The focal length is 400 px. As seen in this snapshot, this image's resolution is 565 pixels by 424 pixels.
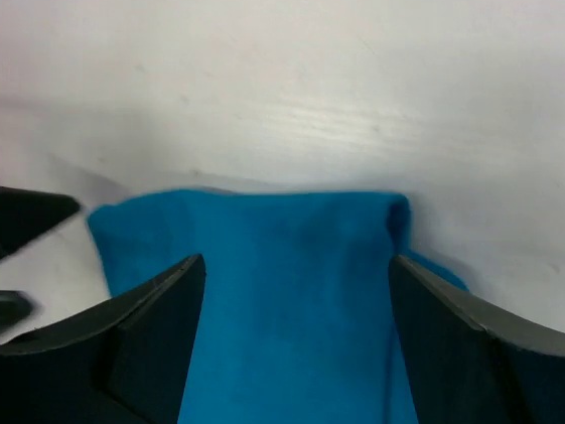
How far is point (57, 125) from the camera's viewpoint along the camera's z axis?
1.084ft

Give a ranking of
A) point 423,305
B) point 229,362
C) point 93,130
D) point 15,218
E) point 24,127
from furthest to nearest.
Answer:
point 24,127 → point 93,130 → point 15,218 → point 229,362 → point 423,305

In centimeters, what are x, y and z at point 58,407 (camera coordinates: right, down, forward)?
(-3.5, 3.0, 6.2)

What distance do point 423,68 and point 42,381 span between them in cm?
17.4

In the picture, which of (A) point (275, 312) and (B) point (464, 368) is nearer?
(B) point (464, 368)

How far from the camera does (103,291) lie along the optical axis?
0.336 m

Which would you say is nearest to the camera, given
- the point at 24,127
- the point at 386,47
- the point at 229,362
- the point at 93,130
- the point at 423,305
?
the point at 423,305

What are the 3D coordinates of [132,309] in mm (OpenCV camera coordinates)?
(-35, 23, 93)

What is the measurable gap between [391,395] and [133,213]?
0.182 metres

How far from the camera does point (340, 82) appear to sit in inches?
7.62

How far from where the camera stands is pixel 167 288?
0.110 meters

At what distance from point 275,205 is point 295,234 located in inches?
0.73

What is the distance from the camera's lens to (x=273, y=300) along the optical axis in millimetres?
212

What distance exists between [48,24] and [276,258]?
0.267m

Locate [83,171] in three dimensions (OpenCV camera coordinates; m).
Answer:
(-0.159, -0.032, 0.322)

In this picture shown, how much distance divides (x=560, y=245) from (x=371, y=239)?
77mm

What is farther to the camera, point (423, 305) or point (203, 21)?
point (203, 21)

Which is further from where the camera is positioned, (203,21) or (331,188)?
(203,21)

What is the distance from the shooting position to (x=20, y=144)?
1.205ft

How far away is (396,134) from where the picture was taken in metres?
0.183

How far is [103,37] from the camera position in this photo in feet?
0.925

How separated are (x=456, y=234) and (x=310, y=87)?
0.334 ft

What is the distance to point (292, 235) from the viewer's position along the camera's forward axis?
205 mm
